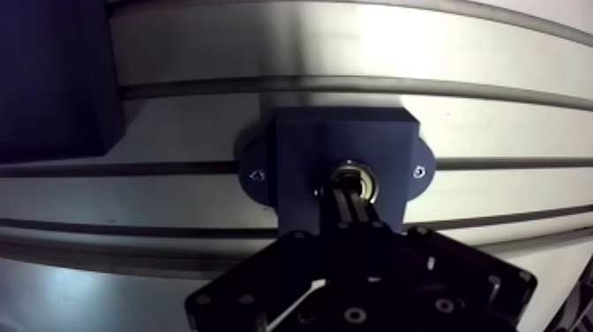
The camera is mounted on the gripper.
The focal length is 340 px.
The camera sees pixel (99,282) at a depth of 235 millimetres.
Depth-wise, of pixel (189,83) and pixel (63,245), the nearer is pixel (189,83).
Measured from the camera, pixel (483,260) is 108 millimetres away.
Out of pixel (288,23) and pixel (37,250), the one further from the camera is pixel (37,250).
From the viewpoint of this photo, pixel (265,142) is 185 millimetres away.
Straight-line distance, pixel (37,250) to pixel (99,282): 70 millimetres.
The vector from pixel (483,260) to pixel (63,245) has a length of 289 millimetres.
